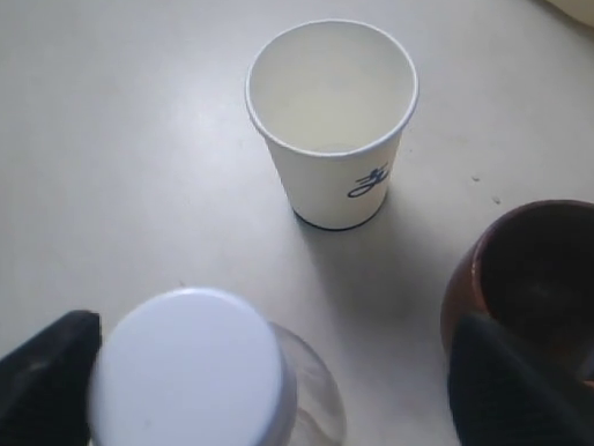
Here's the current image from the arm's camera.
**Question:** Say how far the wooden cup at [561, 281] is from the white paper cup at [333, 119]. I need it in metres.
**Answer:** 0.138 m

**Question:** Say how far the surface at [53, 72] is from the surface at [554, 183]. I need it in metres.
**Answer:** 0.317 m

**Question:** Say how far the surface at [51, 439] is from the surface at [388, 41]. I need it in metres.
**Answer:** 0.202 m

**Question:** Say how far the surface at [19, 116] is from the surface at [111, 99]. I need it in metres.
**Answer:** 0.060 m

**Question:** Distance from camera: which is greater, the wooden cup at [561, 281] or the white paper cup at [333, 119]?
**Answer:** the white paper cup

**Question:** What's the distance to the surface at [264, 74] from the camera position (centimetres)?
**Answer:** 25.3 cm

